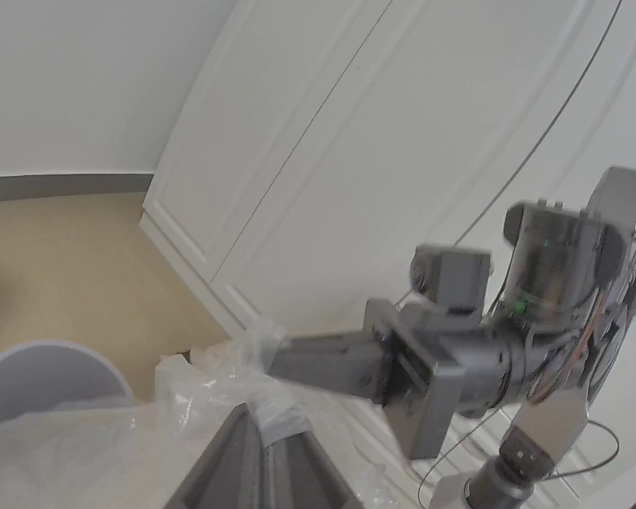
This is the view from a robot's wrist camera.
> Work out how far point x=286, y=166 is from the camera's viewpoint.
Depth: 0.676 metres.
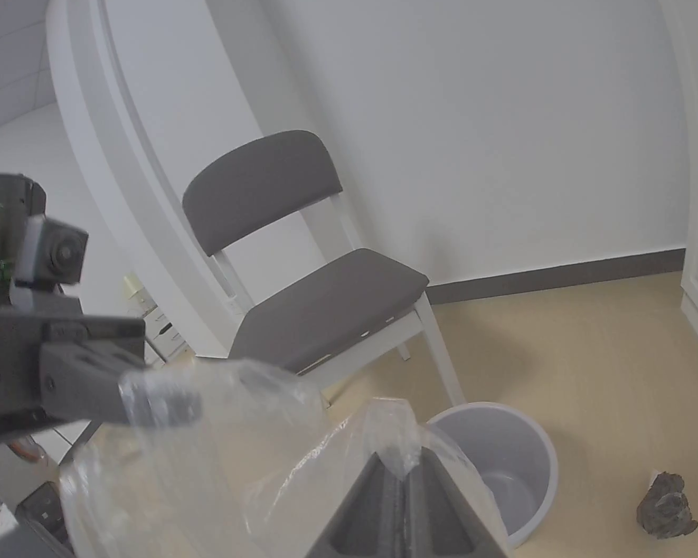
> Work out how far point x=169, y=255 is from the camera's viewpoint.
Depth: 1.196 metres.
